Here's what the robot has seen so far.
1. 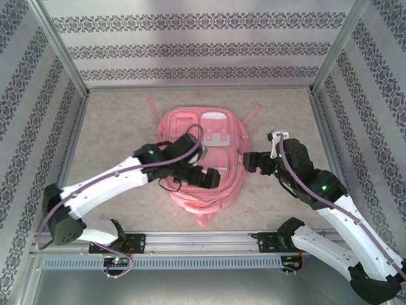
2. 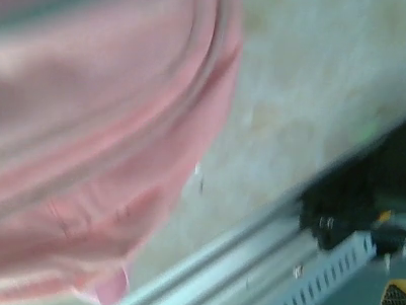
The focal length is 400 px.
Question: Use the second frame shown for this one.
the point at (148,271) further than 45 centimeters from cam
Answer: nope

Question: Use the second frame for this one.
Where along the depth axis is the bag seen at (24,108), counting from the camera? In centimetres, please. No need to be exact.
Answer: 16 centimeters

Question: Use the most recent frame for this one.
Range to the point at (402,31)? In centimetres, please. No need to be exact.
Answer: 42 centimeters

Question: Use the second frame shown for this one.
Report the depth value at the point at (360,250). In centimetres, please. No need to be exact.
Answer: 43 centimeters

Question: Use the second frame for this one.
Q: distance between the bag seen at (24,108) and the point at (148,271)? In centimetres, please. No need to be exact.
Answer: 19 centimeters

